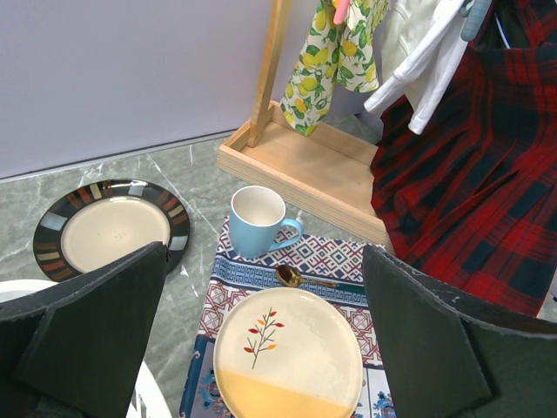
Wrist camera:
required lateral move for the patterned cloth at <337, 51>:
right
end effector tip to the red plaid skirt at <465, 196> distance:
42.0 centimeters
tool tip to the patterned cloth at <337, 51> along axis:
36.5 centimeters
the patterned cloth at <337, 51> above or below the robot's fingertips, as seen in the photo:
above
